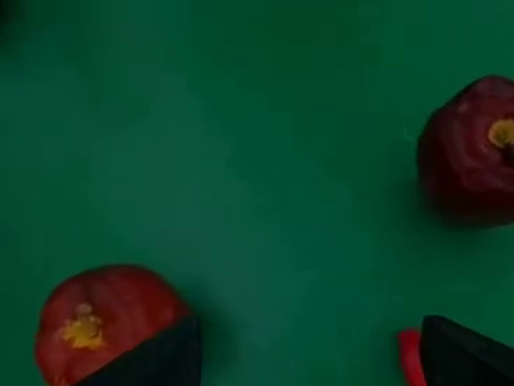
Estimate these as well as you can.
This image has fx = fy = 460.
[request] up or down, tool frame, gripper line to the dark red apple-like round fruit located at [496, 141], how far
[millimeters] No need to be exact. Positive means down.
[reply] -32
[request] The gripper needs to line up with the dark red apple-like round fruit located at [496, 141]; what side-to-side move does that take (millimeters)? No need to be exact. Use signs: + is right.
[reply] 90
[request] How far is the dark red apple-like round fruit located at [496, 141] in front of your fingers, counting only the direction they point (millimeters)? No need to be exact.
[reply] 114
